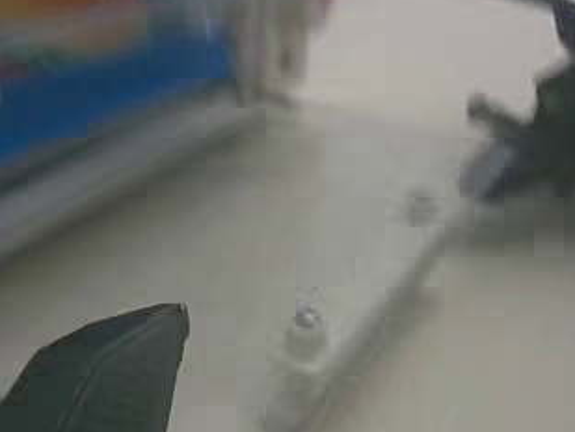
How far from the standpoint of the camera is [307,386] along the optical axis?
24.4 cm

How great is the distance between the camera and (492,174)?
37.2cm

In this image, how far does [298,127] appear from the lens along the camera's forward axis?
0.419 metres

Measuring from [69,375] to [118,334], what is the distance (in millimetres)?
10

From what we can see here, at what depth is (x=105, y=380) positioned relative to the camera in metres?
0.075

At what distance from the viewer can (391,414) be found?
0.239 metres

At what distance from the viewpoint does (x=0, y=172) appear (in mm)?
280

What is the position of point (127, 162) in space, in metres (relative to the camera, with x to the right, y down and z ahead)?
(-0.067, -0.022, 0.327)

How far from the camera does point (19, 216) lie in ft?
0.903

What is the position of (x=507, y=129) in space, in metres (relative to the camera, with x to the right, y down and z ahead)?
(0.120, -0.047, 0.395)

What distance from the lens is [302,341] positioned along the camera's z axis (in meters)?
0.239

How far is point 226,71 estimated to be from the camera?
1.328 ft

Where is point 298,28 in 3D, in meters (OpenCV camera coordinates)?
(0.008, -0.109, 0.446)
